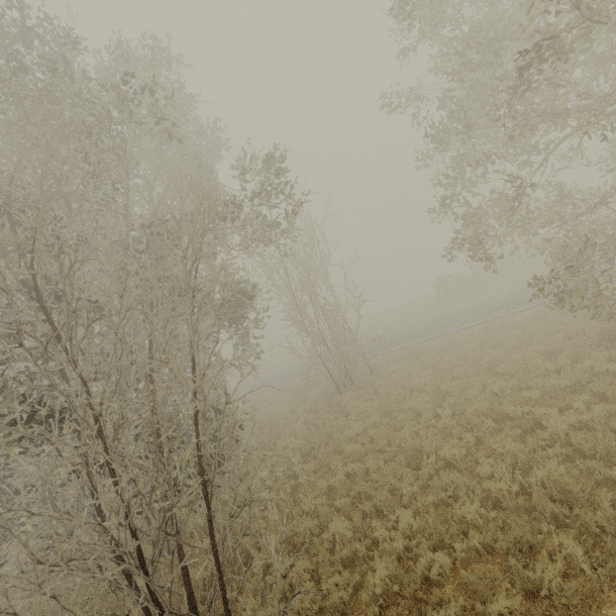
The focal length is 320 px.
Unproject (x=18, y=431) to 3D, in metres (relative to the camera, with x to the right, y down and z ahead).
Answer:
(-4.86, 2.09, 5.32)

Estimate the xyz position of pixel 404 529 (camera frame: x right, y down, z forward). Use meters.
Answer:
(1.90, 4.37, 6.29)

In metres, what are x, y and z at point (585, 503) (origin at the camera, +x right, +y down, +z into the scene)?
(4.66, 3.30, 5.43)

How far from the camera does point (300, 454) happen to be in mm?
12003

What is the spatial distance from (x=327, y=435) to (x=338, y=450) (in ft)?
5.85

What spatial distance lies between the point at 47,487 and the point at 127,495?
108 inches

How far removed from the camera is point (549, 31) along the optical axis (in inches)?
245

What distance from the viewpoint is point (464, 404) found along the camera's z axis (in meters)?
10.1

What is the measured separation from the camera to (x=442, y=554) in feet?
17.4

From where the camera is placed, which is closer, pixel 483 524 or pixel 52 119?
pixel 483 524

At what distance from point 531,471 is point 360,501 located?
13.3 ft

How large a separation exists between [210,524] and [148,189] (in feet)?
28.7

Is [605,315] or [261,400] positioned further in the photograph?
[261,400]

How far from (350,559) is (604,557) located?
4.19 meters

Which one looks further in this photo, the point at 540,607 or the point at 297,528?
the point at 297,528

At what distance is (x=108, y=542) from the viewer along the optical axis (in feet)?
13.7

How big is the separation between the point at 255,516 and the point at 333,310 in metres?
10.4

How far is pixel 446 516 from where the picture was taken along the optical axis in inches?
257

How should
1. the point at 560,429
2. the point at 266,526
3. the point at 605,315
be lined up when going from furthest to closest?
the point at 605,315 → the point at 266,526 → the point at 560,429

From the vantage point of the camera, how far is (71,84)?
8742mm

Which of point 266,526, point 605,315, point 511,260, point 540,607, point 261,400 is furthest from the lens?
point 511,260

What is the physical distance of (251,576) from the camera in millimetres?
7173
